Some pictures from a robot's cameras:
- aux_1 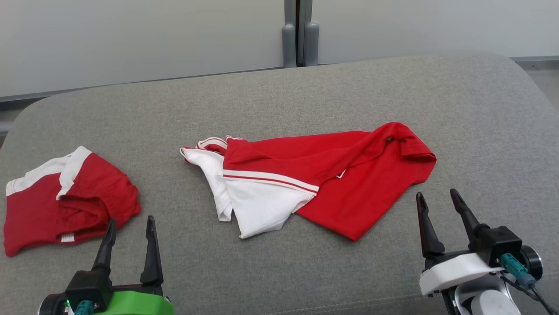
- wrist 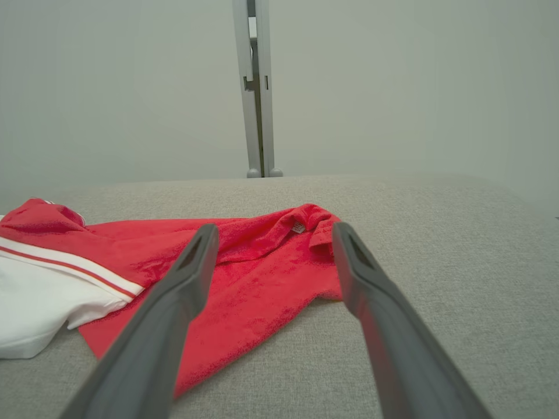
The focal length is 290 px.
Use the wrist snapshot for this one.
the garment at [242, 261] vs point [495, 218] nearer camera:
the garment at [242, 261]
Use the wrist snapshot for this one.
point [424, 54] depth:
72.5 cm
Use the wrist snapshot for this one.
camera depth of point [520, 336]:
22.5 cm
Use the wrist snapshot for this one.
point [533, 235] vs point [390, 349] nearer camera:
point [390, 349]
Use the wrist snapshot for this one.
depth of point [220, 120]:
81.5 cm
